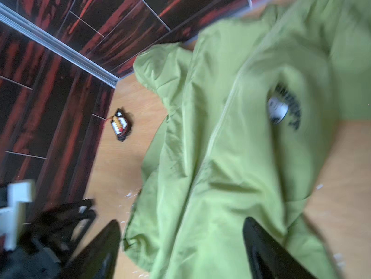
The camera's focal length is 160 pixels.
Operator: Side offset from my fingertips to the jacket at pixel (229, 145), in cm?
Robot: right 8.4
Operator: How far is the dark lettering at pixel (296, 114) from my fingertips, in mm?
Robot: 190
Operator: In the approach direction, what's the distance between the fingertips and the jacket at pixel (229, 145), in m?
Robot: 0.158
